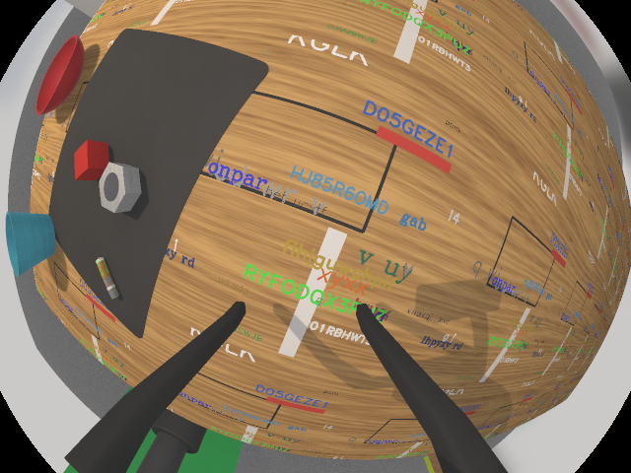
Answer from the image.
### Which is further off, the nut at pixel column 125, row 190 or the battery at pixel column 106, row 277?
battery

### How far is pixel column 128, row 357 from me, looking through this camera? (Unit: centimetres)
17.7

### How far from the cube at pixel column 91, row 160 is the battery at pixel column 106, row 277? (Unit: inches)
4.6

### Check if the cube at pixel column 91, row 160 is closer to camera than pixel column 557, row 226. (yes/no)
yes

